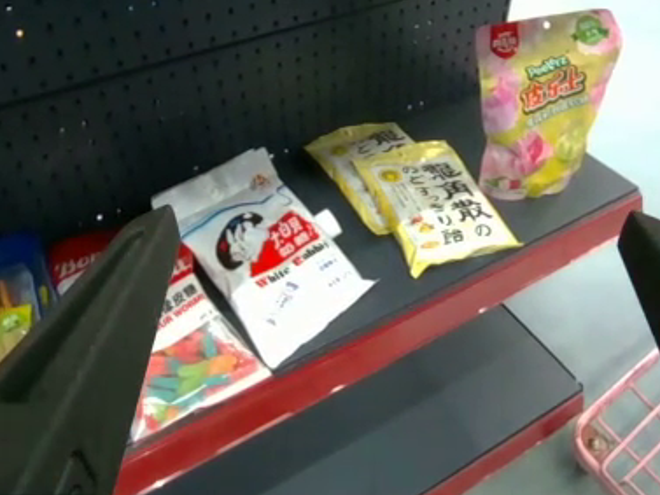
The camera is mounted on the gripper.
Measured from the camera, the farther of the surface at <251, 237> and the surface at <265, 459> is the surface at <265, 459>.
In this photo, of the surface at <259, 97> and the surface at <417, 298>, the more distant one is the surface at <259, 97>.
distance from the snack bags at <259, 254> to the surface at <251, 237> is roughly 0.9 inches
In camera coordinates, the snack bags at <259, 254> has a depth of 22.5 inches.
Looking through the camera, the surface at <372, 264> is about 24.0 inches away.
